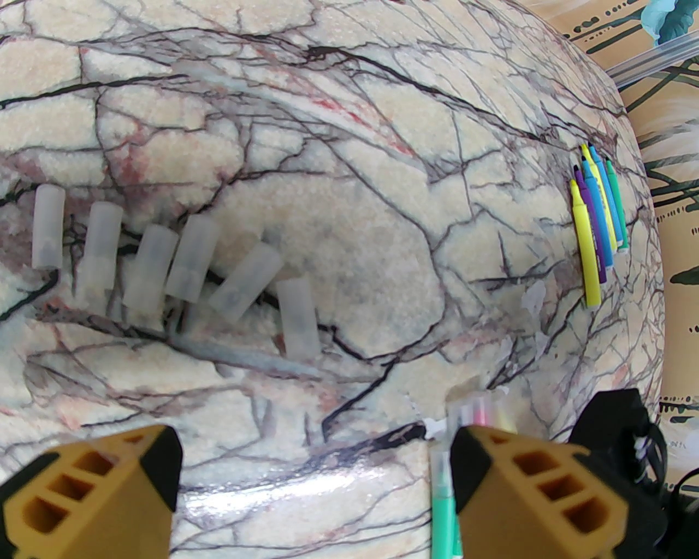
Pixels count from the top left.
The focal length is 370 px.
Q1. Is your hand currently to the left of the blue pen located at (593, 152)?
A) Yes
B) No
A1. A

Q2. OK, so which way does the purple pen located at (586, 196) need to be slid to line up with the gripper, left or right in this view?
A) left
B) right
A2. A

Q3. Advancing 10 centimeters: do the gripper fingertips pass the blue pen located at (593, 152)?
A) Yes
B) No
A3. B

